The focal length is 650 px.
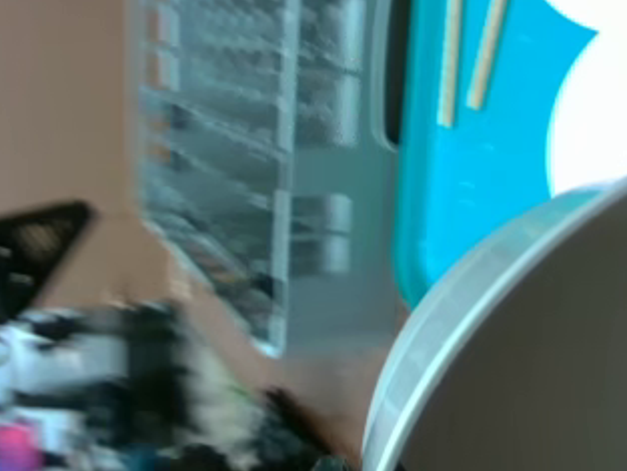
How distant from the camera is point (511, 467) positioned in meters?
0.126

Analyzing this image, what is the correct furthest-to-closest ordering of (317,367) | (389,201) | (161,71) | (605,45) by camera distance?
(161,71)
(317,367)
(389,201)
(605,45)

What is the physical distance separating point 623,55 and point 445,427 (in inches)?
8.69

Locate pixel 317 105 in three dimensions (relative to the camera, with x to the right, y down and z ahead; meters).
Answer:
(0.004, -0.088, 0.445)

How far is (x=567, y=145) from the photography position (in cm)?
30.0

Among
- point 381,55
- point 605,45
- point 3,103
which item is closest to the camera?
point 605,45

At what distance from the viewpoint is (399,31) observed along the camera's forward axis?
451 millimetres

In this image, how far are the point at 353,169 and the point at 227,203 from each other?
1.165ft

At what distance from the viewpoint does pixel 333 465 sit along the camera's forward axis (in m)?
0.088

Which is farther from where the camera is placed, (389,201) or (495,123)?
(389,201)

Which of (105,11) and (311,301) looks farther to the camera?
(105,11)

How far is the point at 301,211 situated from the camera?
462mm

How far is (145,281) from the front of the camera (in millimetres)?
1084

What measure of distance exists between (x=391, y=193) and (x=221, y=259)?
26.0 cm

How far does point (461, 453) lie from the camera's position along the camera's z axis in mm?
121

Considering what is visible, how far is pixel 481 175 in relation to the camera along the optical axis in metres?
0.424

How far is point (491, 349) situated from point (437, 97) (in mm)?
355

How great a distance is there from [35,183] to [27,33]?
0.211 metres

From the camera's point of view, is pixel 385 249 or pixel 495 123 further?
pixel 385 249

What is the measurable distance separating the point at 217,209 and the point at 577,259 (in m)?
0.706

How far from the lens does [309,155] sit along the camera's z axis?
45.0 centimetres

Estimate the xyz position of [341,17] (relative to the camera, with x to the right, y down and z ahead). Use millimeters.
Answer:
(20, -145, 435)

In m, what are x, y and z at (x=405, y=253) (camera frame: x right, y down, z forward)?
(0.069, 0.014, 0.482)
